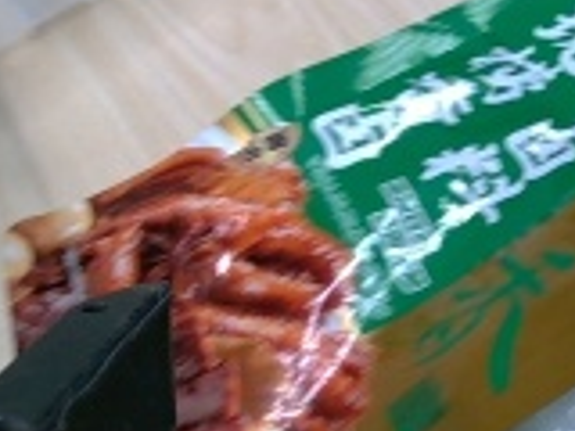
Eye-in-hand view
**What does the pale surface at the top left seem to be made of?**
It looks like light-coloured wood or a wood-effect material.

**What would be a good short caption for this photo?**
Blurry close-up of a food packet

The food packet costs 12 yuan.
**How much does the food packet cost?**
The food packet costs 12 yuan.

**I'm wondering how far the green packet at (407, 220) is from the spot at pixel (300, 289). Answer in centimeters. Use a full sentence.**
The distance separating the spot at pixel (300, 289) and the green packet at (407, 220) is roughly 3.6 centimeters.

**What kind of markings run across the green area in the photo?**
White Chinese characters

